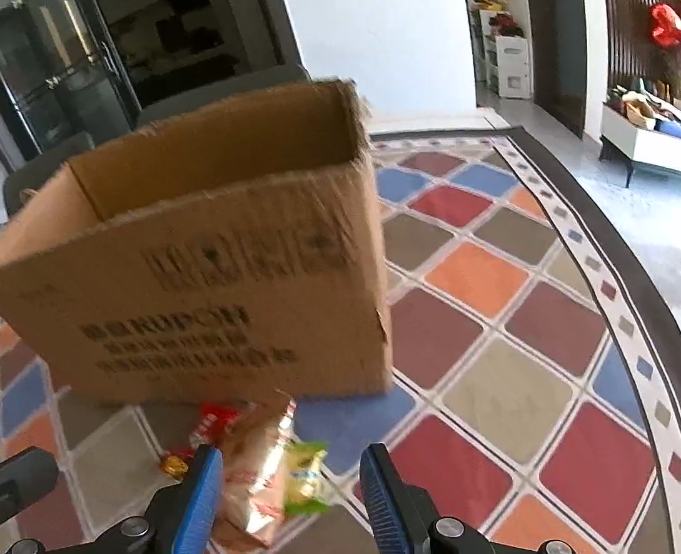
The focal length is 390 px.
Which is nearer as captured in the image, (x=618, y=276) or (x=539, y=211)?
(x=618, y=276)

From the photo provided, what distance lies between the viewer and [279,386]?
0.21 m

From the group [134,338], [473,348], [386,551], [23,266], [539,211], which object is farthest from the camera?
[539,211]

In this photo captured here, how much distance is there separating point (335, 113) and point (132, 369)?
0.691 feet

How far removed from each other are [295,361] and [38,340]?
0.17m

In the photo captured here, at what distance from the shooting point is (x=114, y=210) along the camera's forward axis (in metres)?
0.29

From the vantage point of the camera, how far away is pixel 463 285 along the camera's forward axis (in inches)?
11.36

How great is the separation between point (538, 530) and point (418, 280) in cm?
19.9

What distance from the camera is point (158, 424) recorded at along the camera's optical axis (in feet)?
0.76

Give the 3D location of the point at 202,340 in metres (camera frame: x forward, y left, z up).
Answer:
(0.185, 0.070, -0.031)

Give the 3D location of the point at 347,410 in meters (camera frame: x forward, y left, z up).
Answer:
(0.222, -0.005, -0.080)

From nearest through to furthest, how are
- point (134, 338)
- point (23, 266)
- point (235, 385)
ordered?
point (23, 266) → point (134, 338) → point (235, 385)

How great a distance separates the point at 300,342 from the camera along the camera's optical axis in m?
0.18

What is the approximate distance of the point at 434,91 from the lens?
127.8cm

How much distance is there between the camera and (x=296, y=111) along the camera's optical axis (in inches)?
9.65

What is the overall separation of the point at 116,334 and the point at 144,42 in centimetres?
384.9

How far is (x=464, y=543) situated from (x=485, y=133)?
565 mm

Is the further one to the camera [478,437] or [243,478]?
[478,437]

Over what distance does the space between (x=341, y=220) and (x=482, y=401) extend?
0.483 feet

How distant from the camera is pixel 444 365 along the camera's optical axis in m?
0.24

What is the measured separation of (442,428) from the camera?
0.20 metres

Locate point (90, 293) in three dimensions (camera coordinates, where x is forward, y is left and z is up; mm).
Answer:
(159, 119, -3)

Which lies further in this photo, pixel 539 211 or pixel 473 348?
pixel 539 211
